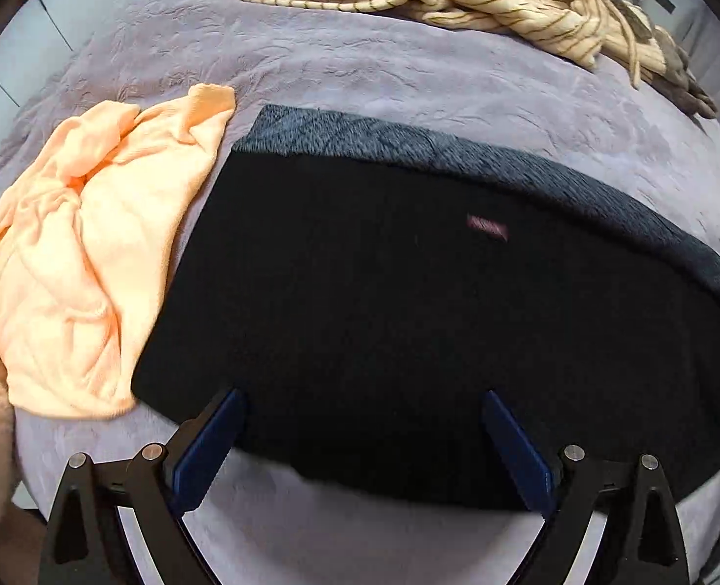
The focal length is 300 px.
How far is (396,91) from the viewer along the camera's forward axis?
225 mm

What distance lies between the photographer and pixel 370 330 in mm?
163

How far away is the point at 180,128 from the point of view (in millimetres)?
215

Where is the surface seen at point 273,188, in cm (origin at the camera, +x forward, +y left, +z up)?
(19.1, 5.9, 7.1)

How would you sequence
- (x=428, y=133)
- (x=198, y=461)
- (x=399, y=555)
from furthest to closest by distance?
(x=428, y=133) > (x=399, y=555) > (x=198, y=461)

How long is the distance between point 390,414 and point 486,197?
148 millimetres

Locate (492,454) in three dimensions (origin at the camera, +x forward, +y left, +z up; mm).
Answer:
(139, -73, -90)

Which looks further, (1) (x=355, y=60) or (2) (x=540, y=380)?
(1) (x=355, y=60)

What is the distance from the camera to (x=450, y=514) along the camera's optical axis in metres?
0.139

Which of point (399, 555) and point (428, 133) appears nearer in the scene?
point (399, 555)

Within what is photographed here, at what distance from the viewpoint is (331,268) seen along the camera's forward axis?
17.4 cm

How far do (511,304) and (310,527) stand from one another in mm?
183

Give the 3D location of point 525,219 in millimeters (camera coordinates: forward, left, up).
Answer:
(177, -110, 50)

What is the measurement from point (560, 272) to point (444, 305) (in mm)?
86

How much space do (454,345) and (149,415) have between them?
20.5cm

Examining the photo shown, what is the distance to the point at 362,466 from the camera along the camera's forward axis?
0.141 meters

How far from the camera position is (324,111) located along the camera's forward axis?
21.2cm

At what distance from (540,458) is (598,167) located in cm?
27.9

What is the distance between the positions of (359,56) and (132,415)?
1.215ft

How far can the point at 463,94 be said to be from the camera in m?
0.224

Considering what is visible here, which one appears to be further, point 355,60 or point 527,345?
point 355,60

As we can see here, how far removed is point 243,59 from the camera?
0.240 m

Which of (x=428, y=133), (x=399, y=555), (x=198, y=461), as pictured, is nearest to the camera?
(x=198, y=461)
